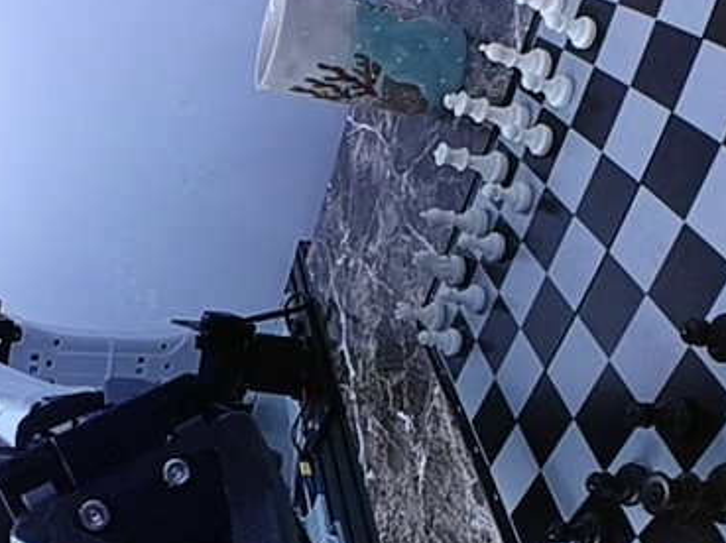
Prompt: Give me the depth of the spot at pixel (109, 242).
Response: 0.818 m, roughly.

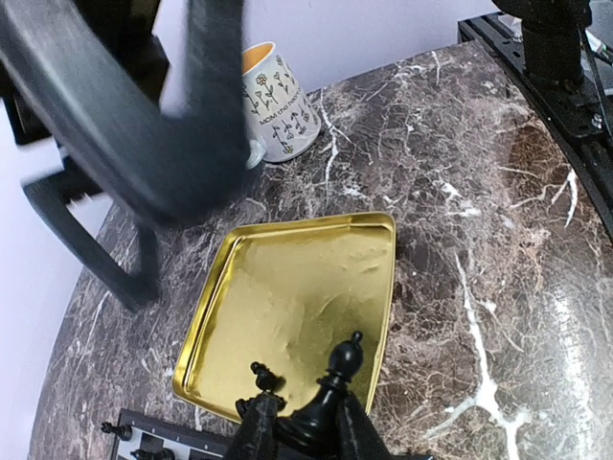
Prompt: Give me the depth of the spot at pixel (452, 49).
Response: 0.360 m, roughly.

